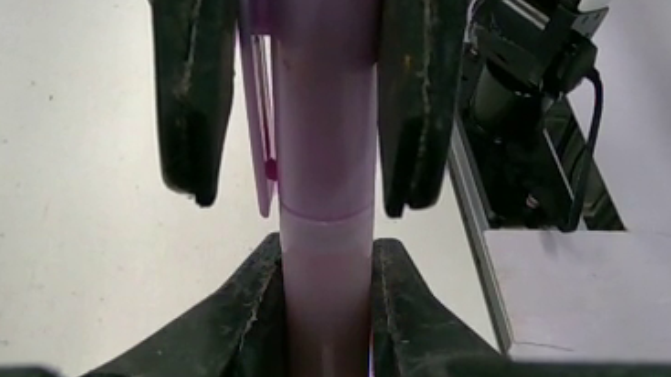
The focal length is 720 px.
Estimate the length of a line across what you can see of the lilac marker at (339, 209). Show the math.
Real span ~ 1.4 cm
Edges: (280, 209), (372, 209)
Span in the image = 372 - 280 = 92 px
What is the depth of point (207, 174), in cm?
7.2
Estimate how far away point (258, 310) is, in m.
0.102
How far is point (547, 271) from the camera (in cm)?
51.4
